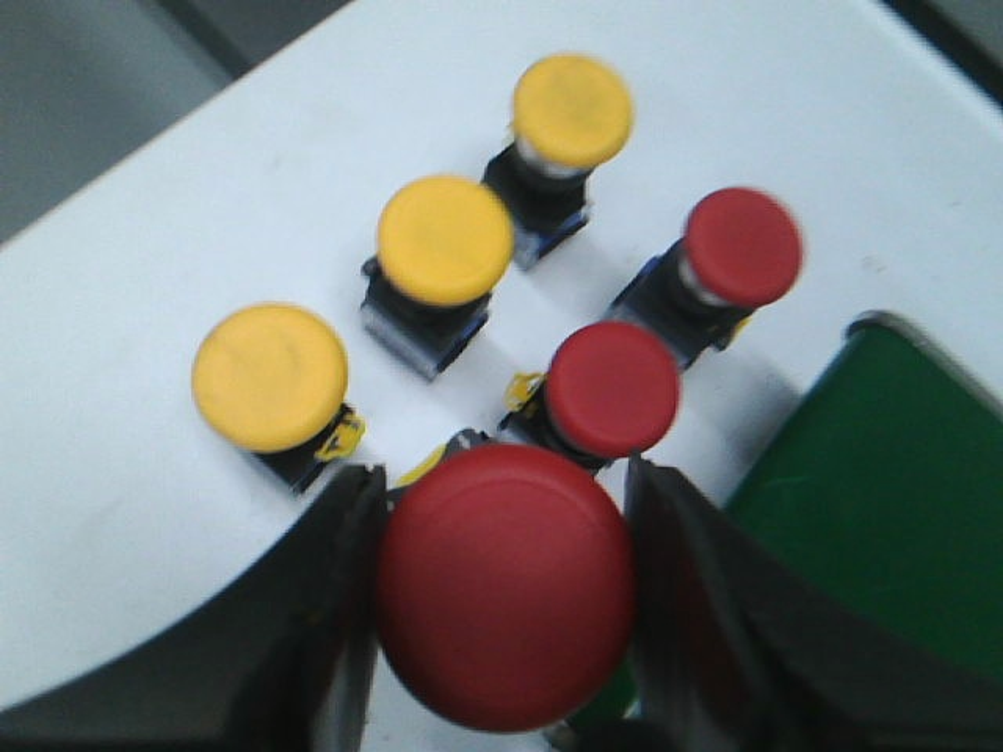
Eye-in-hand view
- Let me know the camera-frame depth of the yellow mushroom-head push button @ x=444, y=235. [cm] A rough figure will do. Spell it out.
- twenty-one centimetres
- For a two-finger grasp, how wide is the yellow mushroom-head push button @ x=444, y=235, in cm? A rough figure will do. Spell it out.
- three centimetres
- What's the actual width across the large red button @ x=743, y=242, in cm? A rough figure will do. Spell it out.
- four centimetres
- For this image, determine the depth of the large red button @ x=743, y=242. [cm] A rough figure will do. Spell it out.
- twenty-three centimetres
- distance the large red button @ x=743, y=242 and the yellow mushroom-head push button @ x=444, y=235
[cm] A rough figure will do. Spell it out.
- nine centimetres
